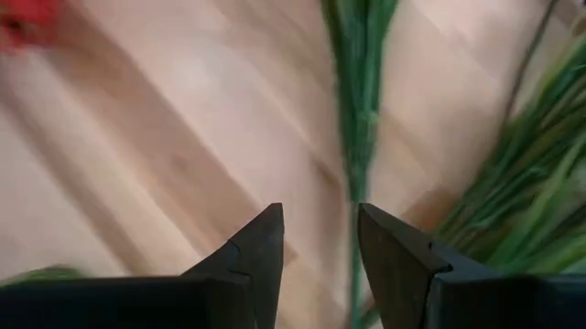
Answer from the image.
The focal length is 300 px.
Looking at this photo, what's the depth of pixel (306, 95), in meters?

0.160

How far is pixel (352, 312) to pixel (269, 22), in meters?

0.163

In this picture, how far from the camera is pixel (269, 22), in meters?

0.160

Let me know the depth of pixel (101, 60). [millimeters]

173

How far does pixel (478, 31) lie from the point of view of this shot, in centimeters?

14.8

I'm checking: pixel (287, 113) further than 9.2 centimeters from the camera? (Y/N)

Y

